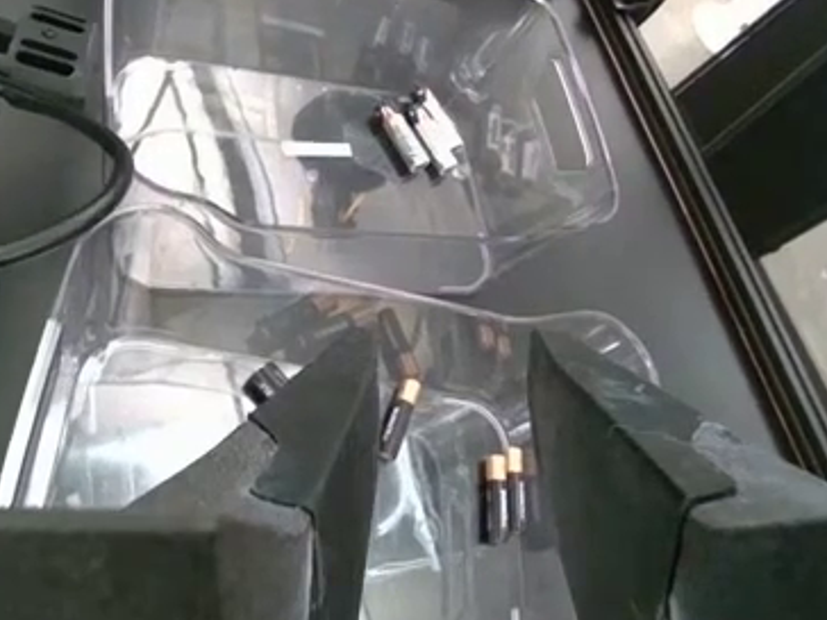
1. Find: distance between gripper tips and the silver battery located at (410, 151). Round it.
Around 36 cm.
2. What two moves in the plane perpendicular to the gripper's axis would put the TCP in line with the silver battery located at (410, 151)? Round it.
1 cm right, 6 cm down.
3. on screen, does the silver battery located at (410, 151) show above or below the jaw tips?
Above.
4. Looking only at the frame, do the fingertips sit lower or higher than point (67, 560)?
Higher.
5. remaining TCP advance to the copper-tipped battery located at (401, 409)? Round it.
Around 21 cm.
